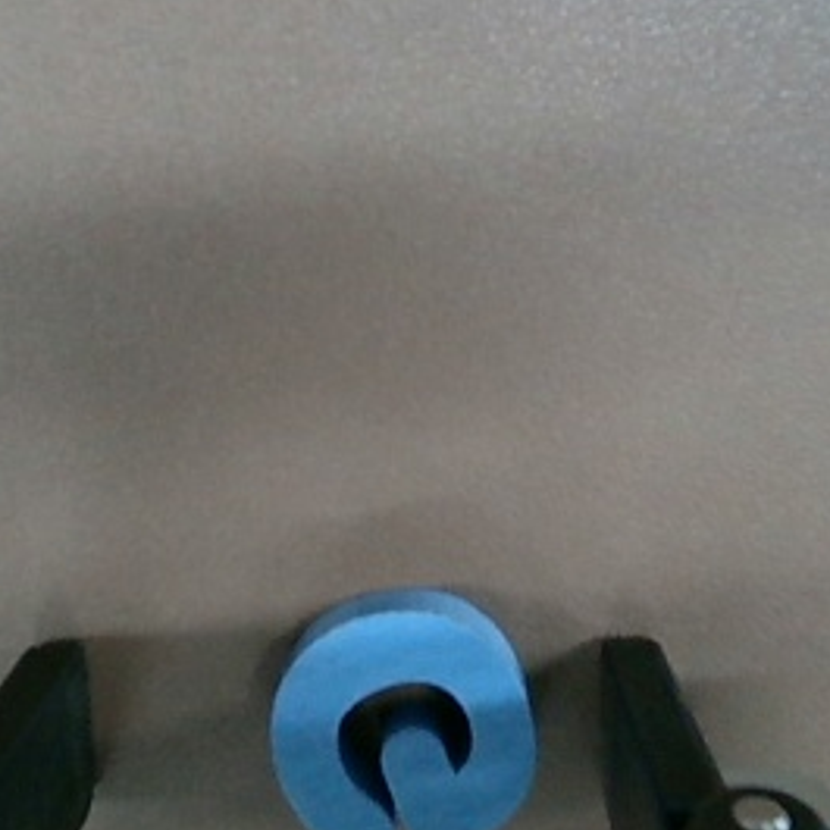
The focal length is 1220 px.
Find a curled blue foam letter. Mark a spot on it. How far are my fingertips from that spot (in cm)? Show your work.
Where the fingertips would meet: pixel (343, 687), depth ~ 16.4 cm
Curled blue foam letter: pixel (421, 656), depth ~ 14.2 cm
Forward = object depth - fingertip depth = 14.2 - 16.4 = -2.2 cm
Right of the fingertips ~ 1.1 cm
Down from the fingertips ~ -1.2 cm
Straight-line distance = sqrt(forward**2 + right**2 + down**2) = sqrt((-2.2)**2 + 1.1**2 + (-1.2)**2) = 2.7 cm
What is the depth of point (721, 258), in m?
0.144
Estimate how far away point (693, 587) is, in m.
0.149
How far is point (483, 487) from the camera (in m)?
0.148
